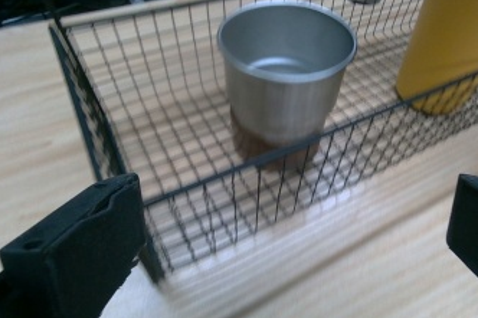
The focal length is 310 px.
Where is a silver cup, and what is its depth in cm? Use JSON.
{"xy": [287, 42], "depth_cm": 21.3}
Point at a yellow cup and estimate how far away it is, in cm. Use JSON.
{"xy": [471, 25], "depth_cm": 20.0}
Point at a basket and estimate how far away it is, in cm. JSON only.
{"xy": [140, 59], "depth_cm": 29.4}
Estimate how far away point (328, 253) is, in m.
0.190
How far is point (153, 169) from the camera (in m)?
0.218
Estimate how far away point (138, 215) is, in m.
0.083
